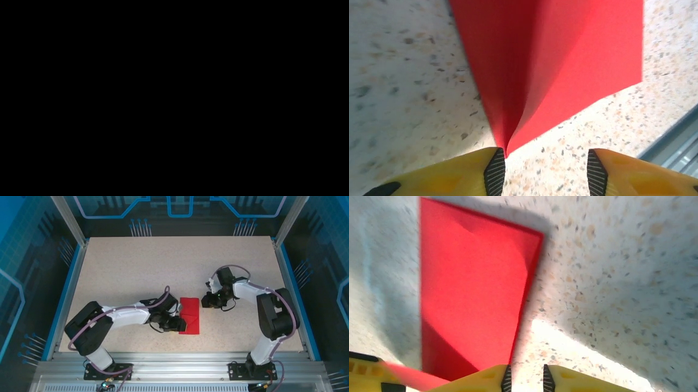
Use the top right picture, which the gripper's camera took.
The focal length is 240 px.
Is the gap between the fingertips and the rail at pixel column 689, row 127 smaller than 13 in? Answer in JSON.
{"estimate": true}
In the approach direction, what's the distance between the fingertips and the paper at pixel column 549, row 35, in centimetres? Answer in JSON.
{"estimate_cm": 3.4}
